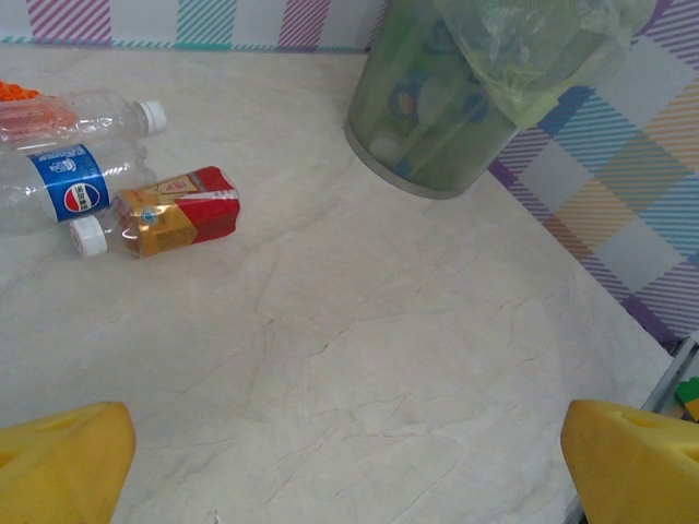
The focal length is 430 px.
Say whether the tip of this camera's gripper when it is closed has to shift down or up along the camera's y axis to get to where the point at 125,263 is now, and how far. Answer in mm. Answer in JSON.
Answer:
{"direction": "up", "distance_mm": 35}

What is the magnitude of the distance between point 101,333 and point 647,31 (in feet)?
2.413

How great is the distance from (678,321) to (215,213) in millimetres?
677

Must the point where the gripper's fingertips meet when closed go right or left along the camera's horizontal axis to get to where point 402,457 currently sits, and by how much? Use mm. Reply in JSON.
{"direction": "right", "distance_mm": 48}

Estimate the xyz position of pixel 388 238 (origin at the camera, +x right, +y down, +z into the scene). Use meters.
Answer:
(0.053, -0.029, 0.510)

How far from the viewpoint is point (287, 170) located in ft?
1.700

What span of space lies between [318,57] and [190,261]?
0.499m

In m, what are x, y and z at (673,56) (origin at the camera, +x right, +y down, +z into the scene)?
(0.432, -0.271, 0.556)

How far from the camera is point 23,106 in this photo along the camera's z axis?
0.356 metres

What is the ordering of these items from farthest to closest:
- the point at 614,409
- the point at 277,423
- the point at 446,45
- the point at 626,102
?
the point at 626,102, the point at 446,45, the point at 277,423, the point at 614,409

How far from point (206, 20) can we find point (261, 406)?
22.22 inches

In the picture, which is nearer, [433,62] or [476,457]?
[476,457]

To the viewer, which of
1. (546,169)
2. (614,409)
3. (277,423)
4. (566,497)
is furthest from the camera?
(546,169)

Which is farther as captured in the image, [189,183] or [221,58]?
[221,58]

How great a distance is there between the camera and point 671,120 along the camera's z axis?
1.888 ft

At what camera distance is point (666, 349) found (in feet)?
2.042

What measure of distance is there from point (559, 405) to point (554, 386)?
20 millimetres

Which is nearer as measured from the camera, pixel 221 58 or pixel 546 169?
pixel 221 58

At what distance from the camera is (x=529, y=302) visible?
535 mm

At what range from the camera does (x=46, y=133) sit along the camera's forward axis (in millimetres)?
361

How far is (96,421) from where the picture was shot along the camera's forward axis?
3.15 inches

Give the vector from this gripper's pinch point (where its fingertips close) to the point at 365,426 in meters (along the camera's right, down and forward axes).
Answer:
(0.018, 0.100, 0.262)

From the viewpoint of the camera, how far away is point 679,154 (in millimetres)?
578

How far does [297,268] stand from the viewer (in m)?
0.432

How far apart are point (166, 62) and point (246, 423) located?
0.482 m

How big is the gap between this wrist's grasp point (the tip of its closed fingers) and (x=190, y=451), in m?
0.250

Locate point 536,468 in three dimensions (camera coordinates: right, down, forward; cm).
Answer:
(17.8, 18.9, 39.1)
